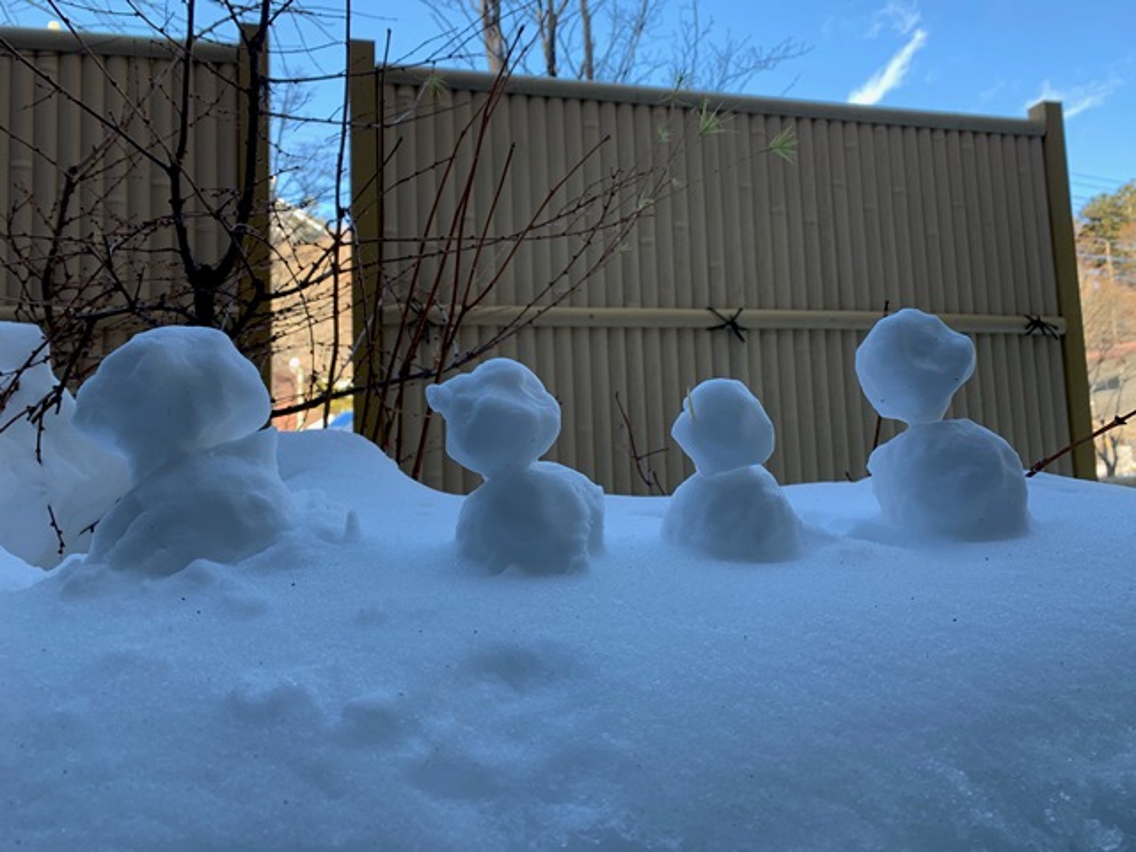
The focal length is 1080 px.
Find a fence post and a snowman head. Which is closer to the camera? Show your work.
Fence post: pixel (366, 229), depth ≈ 255.4 cm
Snowman head: pixel (496, 418), depth ≈ 93.6 cm
Comparison: 93.6 < 255.4
Closer to the camera: snowman head
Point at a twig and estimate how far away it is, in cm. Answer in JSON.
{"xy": [1080, 442], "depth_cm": 106.7}
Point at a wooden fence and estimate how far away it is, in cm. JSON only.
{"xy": [714, 261], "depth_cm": 288.9}
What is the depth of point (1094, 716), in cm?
81.1
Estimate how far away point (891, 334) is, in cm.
102.7
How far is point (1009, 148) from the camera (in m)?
3.128
